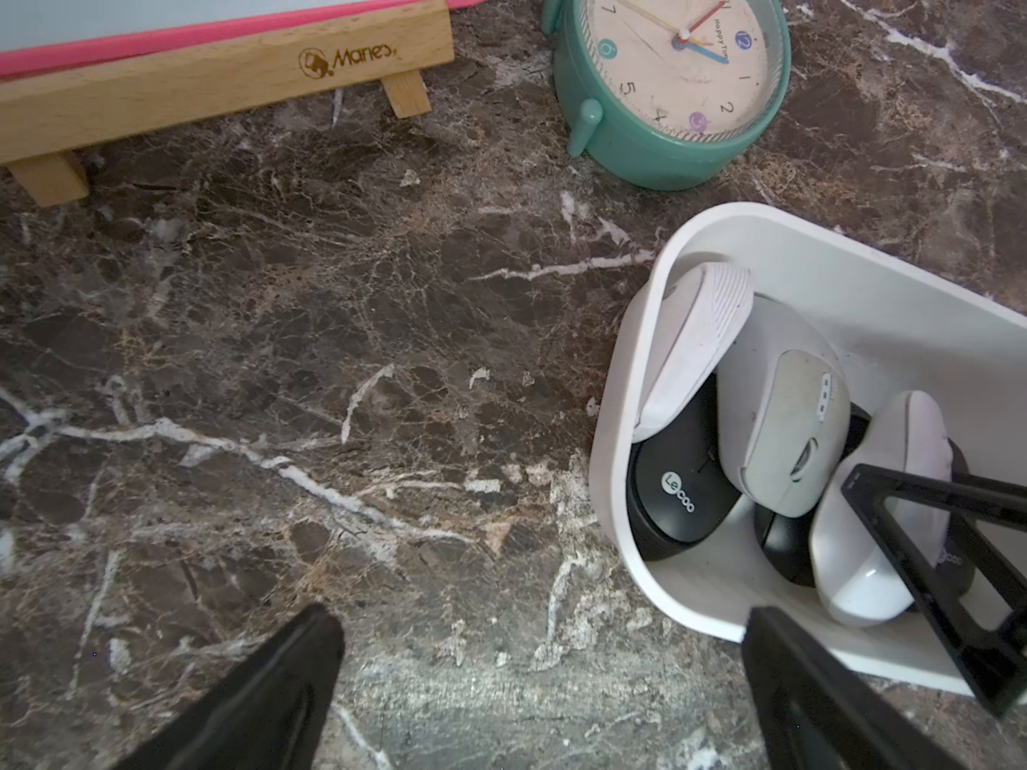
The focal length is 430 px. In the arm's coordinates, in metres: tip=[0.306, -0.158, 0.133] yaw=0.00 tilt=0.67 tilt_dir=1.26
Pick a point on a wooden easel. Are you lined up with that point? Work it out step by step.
Wooden easel: pixel (113, 102)
Going straight down, the gripper lands at: (486, 536)
Offset right in the picture ≈ -0.136 m
Offset up in the picture ≈ 0.148 m
Picture right, in the arm's axes = (cos(yaw), sin(yaw)) = (cos(0.00), sin(0.00)) = (1.000, 0.000)
Picture up, in the arm's axes = (-sin(yaw), cos(yaw)) = (0.000, 1.000)
Move = offset right · picture right + offset up · picture up = -0.136 · (1.000, 0.000) + 0.148 · (0.000, 1.000) = (-0.136, 0.148) m
Target = tip + move = (0.306, -0.158) + (-0.136, 0.148) = (0.170, -0.010) m
Distance to move = √((-0.136)² + 0.148²) = 0.201 m
Lined up (within 0.02 m)? 0.201 ≥ 0.02, so no
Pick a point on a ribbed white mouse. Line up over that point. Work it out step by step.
Ribbed white mouse: pixel (861, 589)
Going straight down, the gripper lands at: (486, 536)
Offset right in the picture ≈ 0.158 m
Offset up in the picture ≈ -0.018 m
Picture right, in the arm's axes = (cos(yaw), sin(yaw)) = (cos(0.00), sin(0.00)) = (1.000, 0.000)
Picture up, in the arm's axes = (-sin(yaw), cos(yaw)) = (0.000, 1.000)
Move = offset right · picture right + offset up · picture up = 0.158 · (1.000, 0.000) + (-0.018) · (0.000, 1.000) = (0.158, -0.018) m
Target = tip + move = (0.306, -0.158) + (0.158, -0.018) = (0.464, -0.176) m
Distance to move = √(0.158² + (-0.018)²) = 0.159 m
Lined up before the move (within 0.02 m)? 0.159 ≥ 0.02, so no
